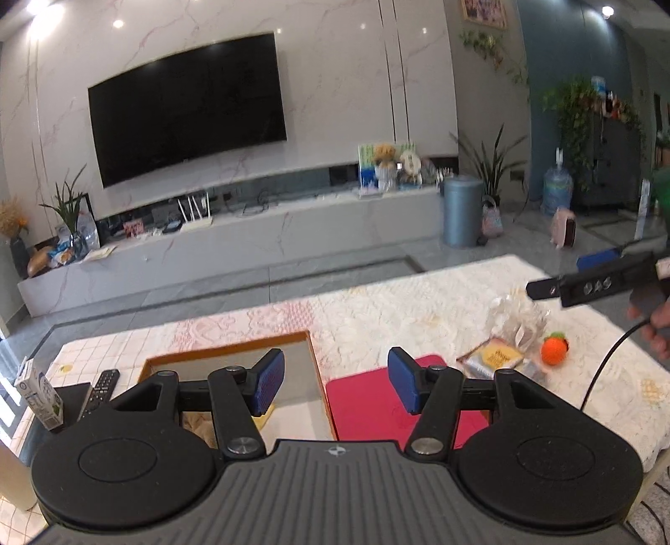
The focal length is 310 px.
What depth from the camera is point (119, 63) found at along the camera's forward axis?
1.192 metres

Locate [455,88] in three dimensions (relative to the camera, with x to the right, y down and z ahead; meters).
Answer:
(0.806, -1.302, 1.709)

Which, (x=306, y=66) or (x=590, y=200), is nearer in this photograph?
(x=306, y=66)

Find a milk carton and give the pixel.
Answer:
(40, 396)

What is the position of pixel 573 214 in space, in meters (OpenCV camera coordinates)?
(1.446, -0.409, 1.478)

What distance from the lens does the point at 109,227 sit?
1.658 metres

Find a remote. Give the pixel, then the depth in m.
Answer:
(98, 392), 0.388 m

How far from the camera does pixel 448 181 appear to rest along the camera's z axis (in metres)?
1.626

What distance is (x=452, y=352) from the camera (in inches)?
17.17

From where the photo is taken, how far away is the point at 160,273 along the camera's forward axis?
163.6cm

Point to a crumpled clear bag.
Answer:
(517, 316)

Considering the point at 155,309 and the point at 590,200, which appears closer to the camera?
the point at 155,309

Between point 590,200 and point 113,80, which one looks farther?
point 590,200

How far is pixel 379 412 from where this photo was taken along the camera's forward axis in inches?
9.37

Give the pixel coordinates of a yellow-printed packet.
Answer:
(492, 356)

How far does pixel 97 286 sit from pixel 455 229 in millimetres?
2235

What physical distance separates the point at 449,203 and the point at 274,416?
1609mm

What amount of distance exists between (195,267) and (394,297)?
4.666 ft

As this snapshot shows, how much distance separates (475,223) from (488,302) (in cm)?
129.5

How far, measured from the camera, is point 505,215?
7.065ft

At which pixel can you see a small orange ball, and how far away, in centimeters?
(553, 351), 36.0 centimeters

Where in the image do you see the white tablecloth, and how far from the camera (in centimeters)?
(418, 293), 59.1 centimeters

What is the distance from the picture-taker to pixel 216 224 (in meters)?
1.611
